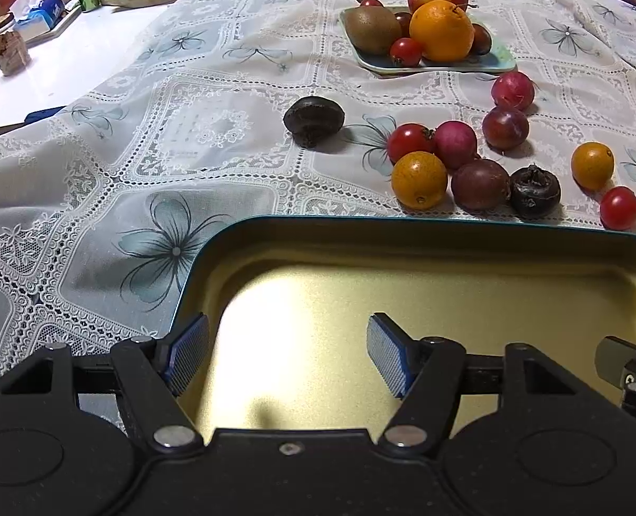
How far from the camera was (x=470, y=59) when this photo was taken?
382mm

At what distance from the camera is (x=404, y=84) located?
34.7 cm

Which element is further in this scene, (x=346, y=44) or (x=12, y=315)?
(x=346, y=44)

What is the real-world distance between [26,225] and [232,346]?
0.143 metres

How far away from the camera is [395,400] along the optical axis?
19.5cm

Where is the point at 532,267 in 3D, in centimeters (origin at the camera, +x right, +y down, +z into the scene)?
(13.9, 0.9, 22.8)

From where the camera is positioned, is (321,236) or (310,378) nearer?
(310,378)

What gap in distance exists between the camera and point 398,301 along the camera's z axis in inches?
8.87

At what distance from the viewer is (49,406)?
0.059 metres

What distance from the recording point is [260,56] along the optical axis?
335mm

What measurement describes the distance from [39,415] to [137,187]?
0.766 ft

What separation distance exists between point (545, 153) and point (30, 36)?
112.2cm

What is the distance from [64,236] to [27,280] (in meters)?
0.035

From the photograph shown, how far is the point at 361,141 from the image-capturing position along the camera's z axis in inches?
11.22

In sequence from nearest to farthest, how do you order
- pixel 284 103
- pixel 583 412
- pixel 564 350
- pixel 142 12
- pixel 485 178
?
pixel 583 412 < pixel 564 350 < pixel 485 178 < pixel 284 103 < pixel 142 12

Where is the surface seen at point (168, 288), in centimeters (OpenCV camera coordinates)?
(-8.8, 1.9, 22.2)

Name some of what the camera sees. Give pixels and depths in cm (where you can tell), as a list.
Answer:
- empty gold tin tray (446, 233): 21.9 cm
- dark water chestnut (315, 120)

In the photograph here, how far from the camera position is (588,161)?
9.83 inches
